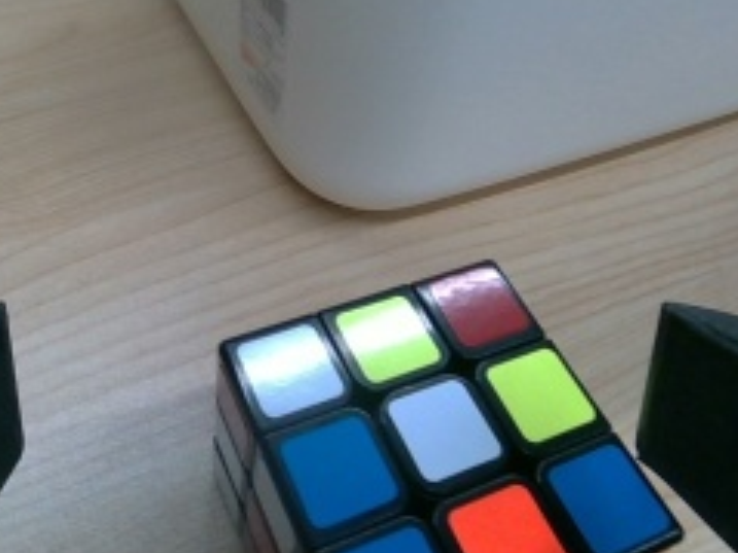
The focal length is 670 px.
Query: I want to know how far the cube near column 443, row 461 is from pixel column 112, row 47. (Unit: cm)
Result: 20.0
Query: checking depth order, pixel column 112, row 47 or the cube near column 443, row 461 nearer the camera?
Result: cube near column 443, row 461
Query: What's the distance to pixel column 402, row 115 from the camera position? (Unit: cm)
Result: 16.7
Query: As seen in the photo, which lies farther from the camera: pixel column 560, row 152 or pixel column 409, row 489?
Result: pixel column 560, row 152
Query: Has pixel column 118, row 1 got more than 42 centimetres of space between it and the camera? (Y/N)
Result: N.
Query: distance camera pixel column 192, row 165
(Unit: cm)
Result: 20.9
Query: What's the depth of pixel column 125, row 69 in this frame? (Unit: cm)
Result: 22.9
